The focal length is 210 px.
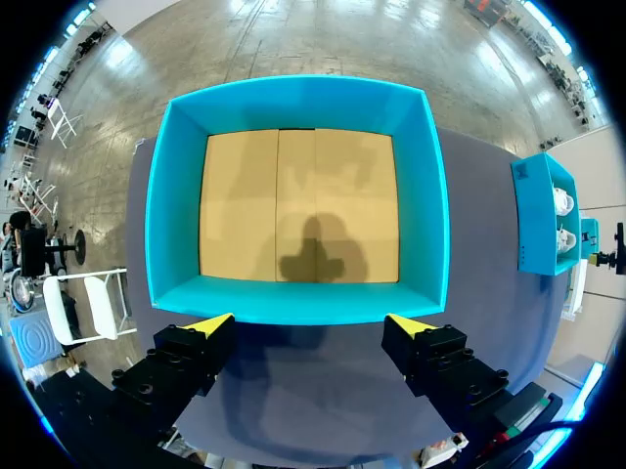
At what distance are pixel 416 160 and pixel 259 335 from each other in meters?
0.391

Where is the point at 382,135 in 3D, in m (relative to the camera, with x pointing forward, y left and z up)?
(0.337, -0.135, 0.196)

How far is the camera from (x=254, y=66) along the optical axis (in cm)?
111.2

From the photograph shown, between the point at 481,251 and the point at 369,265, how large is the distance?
28.3 centimetres

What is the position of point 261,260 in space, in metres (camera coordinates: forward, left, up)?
(0.337, 0.082, -0.035)

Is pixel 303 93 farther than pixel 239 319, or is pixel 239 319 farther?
pixel 303 93

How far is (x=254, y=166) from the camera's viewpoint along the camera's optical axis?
337 mm

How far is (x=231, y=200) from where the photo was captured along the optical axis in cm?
33.7

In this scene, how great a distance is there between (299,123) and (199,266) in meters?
0.312

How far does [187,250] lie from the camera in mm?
298

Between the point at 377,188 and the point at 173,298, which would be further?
the point at 377,188

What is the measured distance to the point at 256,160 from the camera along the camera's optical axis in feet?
1.106

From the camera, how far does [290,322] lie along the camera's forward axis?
8.01 inches

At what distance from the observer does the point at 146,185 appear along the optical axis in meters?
0.339

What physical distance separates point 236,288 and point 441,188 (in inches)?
12.22

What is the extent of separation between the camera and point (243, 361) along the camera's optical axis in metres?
0.341

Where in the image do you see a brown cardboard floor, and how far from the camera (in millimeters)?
(293,205), 338 millimeters

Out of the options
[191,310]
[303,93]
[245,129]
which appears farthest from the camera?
[245,129]
